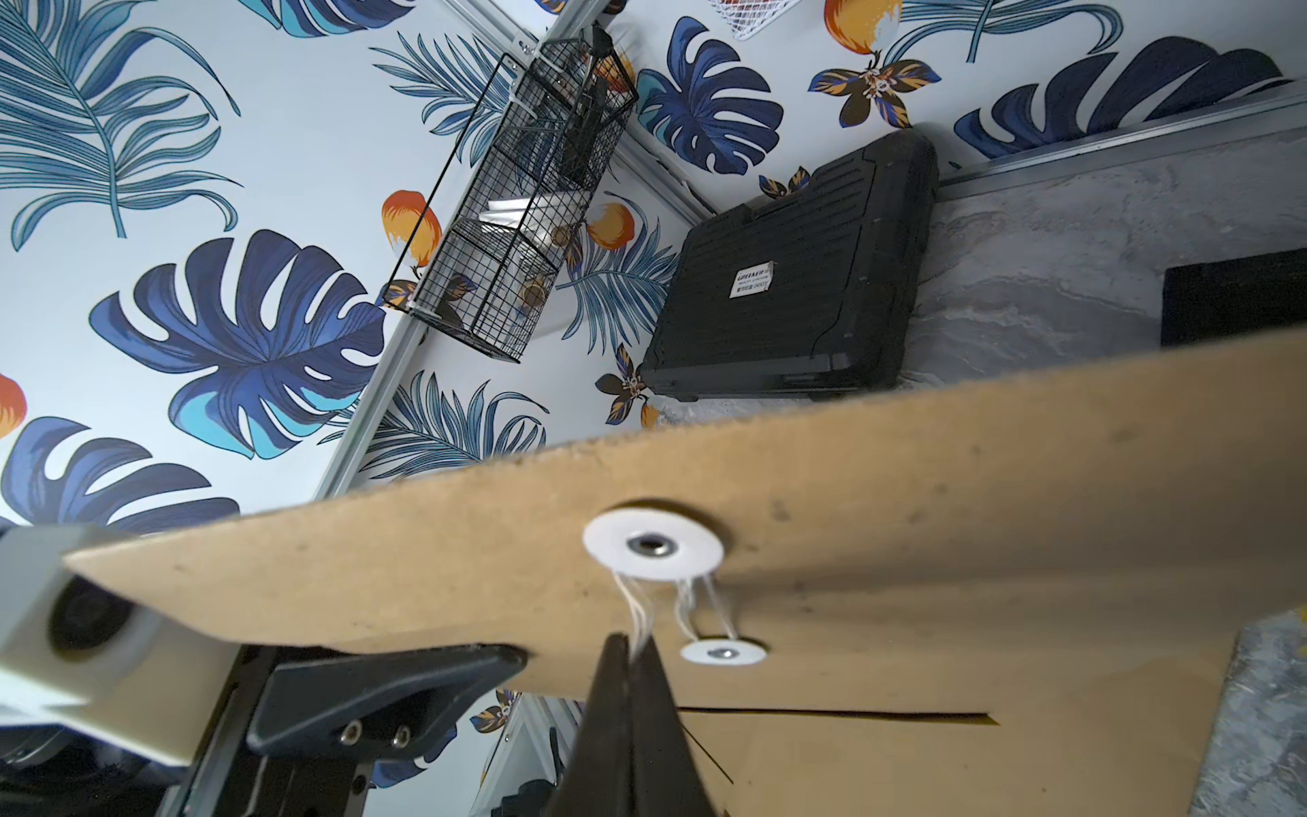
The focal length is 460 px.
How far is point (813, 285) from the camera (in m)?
0.50
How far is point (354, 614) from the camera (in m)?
0.12
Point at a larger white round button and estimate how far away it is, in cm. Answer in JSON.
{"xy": [653, 546], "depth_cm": 8.4}
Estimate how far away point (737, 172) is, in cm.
71.5
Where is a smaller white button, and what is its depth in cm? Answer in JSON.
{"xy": [723, 653], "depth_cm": 14.2}
